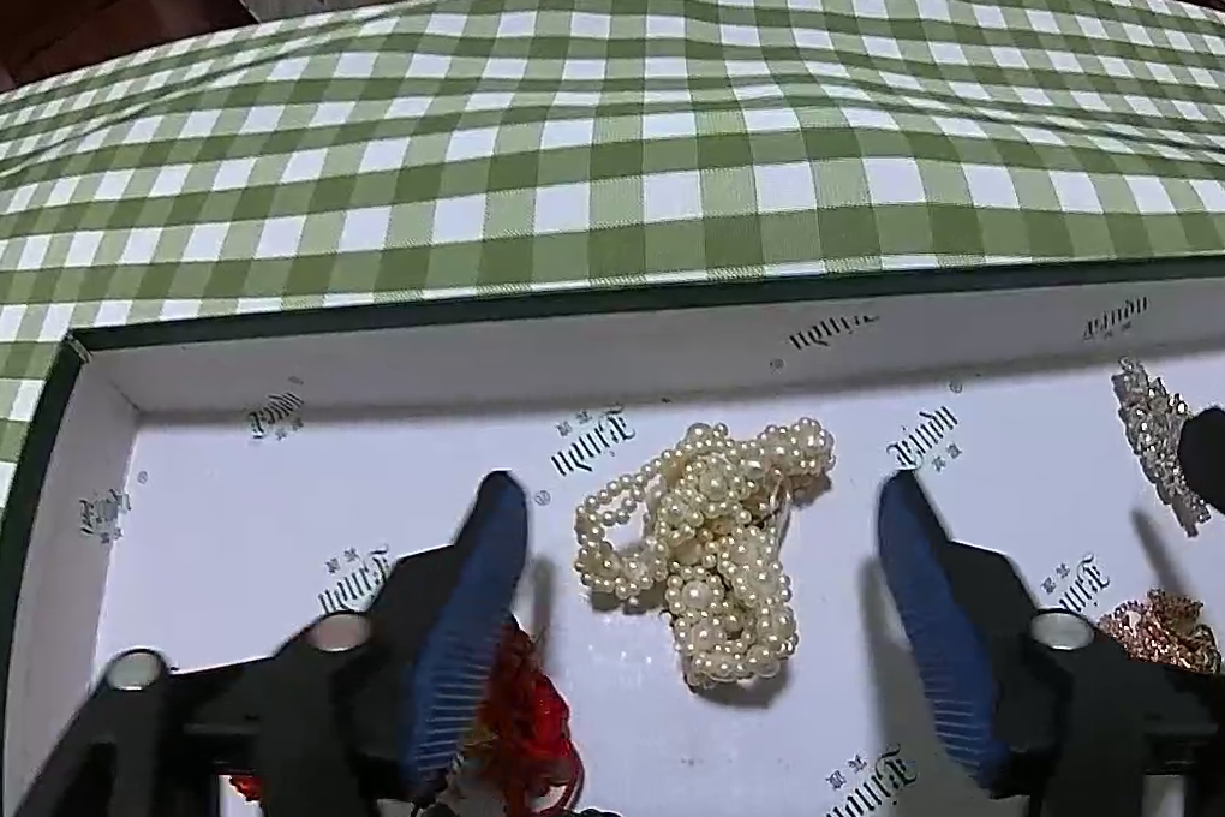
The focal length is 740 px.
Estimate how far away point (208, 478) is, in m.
0.142
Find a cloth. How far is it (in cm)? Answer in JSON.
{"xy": [655, 131], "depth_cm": 20.2}
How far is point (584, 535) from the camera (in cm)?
13.3
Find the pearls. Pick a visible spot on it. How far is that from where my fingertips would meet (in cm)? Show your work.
Where the fingertips would meet: at (702, 495), depth ≈ 13.1 cm
Pearls: at (706, 550), depth ≈ 12.7 cm
Ahead = object depth − fingertip depth = 12.7 − 13.1 = -0.4 cm
Right of the fingertips ≈ 0.1 cm
Down from the fingertips ≈ 0.9 cm
Total distance = √(ahead² + right² + down²) = √((-0.4)² + 0.1² + 0.9²) = 1.0 cm
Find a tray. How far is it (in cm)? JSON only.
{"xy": [489, 358], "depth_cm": 14.4}
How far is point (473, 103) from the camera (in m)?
0.225
